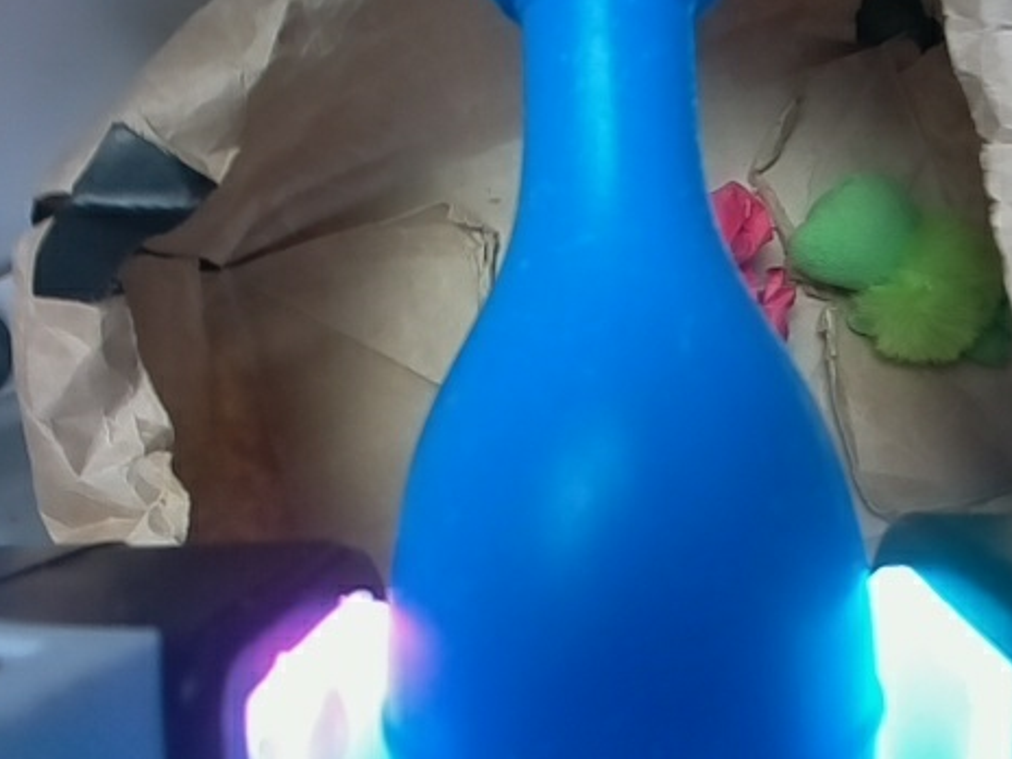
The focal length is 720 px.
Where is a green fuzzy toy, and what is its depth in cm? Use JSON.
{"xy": [923, 273], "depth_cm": 20.2}
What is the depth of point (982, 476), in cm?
22.3
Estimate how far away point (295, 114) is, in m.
0.199
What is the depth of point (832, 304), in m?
0.232
